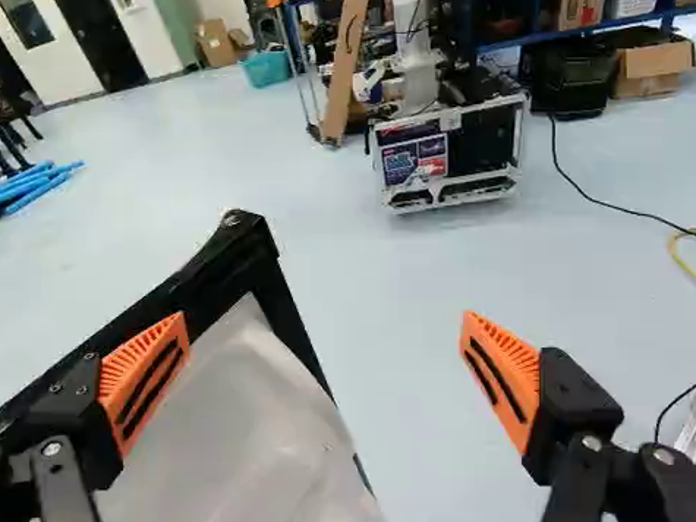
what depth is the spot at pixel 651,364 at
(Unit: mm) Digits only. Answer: 935
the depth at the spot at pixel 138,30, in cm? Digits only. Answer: 546.3
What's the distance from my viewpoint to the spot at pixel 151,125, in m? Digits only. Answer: 3.763
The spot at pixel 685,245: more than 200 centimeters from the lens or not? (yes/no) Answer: No
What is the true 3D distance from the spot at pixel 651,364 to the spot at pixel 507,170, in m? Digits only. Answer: 0.799
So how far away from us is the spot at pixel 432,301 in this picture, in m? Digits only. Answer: 1.211
